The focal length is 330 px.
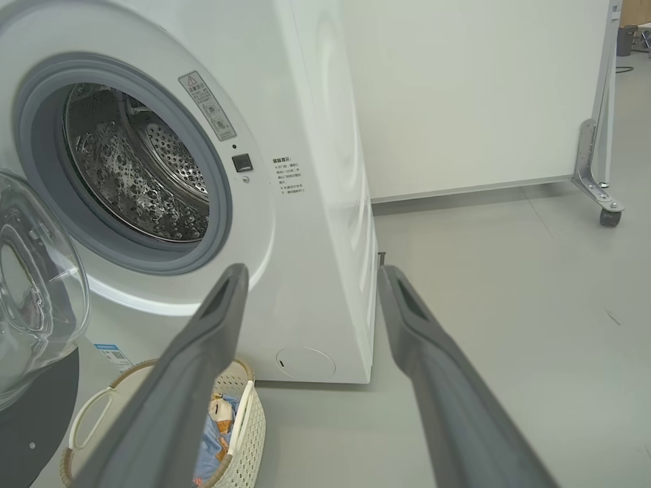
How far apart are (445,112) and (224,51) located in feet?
2.36

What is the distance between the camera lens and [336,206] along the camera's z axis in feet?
1.48

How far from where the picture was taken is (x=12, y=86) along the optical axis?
14.40 inches

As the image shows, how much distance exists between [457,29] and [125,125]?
2.575 feet

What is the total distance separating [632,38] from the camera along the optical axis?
208.6cm

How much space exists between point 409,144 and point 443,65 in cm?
20.1

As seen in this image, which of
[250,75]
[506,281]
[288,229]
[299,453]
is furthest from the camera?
[506,281]

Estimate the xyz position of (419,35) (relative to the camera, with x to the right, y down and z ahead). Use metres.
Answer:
(0.216, -0.486, 0.787)

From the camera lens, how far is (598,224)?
34.44 inches

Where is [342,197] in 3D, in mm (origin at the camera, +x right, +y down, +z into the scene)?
(23, -68, 494)

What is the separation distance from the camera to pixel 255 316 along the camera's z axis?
0.53 meters

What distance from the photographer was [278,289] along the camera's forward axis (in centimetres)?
48.5

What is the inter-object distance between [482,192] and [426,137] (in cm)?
32.9

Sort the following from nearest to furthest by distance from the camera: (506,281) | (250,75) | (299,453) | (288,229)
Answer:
(250,75) → (288,229) → (299,453) → (506,281)

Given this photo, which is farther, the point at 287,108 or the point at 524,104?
the point at 524,104

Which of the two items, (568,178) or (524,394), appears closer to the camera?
(524,394)

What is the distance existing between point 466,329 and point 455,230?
1.199 feet

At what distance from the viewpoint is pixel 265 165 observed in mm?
374

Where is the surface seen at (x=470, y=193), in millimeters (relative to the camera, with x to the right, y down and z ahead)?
(469, -166, 1129)

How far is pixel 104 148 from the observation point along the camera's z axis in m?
0.65

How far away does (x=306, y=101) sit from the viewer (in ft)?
1.14

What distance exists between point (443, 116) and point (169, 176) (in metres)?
0.72
